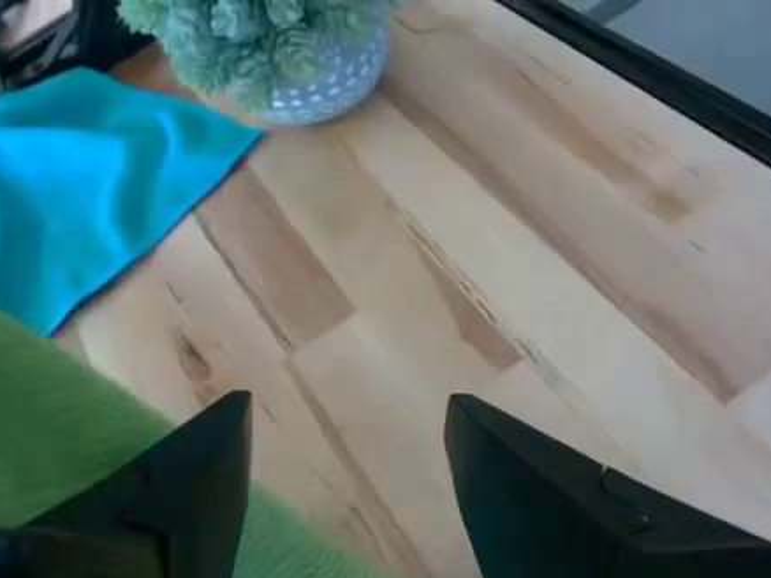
What is the full left/right, up/down, forward/back move of the jaws toward the teal towel @ [64, 182]? Answer in a sentence.
The displacement from the fingertips to the teal towel @ [64, 182] in the end-effector frame is 16.5 centimetres left, 1.6 centimetres up and 26.8 centimetres forward.
